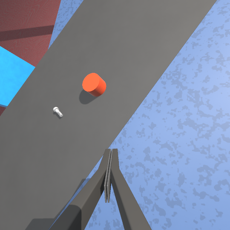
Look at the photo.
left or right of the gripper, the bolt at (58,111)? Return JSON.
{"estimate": "left"}

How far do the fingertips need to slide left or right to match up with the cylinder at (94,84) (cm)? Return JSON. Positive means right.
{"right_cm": -3.4}

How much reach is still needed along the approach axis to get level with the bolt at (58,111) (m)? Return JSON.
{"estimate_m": 0.133}

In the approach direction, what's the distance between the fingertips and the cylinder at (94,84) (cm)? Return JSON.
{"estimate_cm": 10.8}

